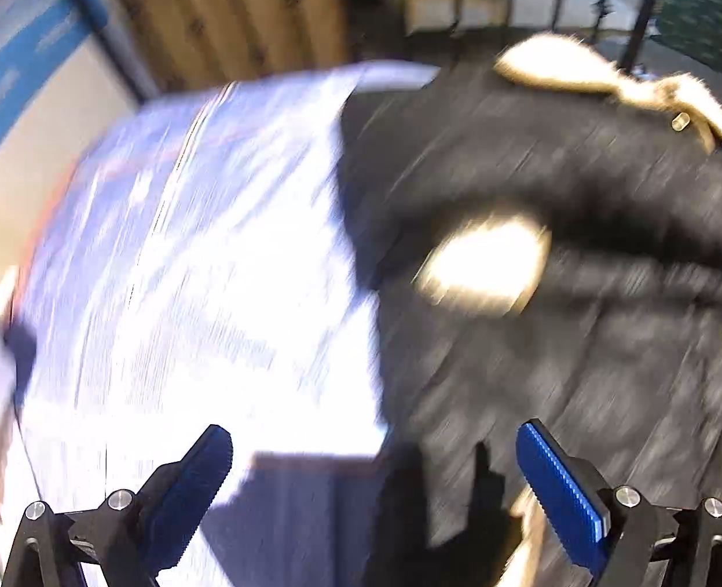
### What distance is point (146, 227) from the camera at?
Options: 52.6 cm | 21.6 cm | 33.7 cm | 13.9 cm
33.7 cm

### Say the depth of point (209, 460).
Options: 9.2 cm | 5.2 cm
9.2 cm

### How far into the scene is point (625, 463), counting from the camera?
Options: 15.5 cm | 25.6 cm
15.5 cm

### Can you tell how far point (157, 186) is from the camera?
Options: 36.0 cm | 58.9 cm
36.0 cm

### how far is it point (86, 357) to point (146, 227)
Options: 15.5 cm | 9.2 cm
15.5 cm

